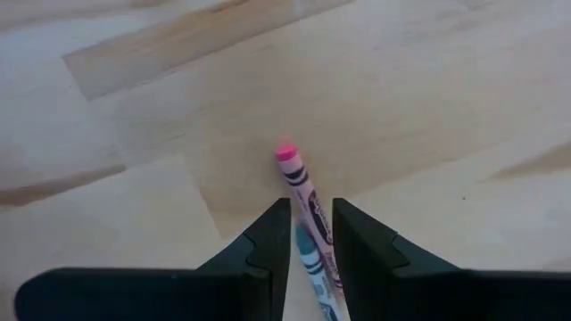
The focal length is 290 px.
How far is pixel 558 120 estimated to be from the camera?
13.1 cm

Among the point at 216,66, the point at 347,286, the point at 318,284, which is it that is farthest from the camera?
the point at 318,284

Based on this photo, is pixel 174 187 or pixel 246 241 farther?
pixel 174 187

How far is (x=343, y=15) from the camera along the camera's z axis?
103 millimetres

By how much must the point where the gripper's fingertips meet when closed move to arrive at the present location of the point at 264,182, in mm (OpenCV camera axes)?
(-20, -11, 13)

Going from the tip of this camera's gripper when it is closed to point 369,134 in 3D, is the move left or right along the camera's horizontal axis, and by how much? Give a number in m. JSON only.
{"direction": "right", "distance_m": 0.024}

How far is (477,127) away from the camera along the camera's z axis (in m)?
0.127

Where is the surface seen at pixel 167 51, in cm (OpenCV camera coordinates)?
(-4.1, -3.9, 9.9)

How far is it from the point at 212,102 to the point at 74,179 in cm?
6.2

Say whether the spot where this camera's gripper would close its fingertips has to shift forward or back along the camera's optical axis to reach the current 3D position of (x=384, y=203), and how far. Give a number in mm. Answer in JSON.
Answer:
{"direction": "forward", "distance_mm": 25}

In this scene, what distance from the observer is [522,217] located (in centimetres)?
15.0

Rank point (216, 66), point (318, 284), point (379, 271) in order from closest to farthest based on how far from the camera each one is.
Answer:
point (379, 271) < point (216, 66) < point (318, 284)

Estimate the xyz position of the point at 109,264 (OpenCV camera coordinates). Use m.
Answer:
(-0.079, 0.045, 0.127)

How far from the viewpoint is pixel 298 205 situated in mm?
127

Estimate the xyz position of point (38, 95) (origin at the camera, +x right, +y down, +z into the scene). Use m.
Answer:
(-0.086, -0.023, 0.099)

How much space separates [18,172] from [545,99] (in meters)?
0.218

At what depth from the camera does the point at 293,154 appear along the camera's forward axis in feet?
0.378

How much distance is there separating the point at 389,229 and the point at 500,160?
0.310ft

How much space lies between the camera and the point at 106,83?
3.95 inches

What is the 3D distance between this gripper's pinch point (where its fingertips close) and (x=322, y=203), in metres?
0.021

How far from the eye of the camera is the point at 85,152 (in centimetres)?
10.8

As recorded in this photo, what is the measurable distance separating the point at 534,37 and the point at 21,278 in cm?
23.7

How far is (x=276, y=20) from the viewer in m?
0.100

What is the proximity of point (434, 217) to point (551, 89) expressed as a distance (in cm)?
7.5

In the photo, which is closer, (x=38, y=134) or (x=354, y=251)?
(x=354, y=251)

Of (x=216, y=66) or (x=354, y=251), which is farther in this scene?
(x=216, y=66)

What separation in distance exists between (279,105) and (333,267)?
0.082 meters
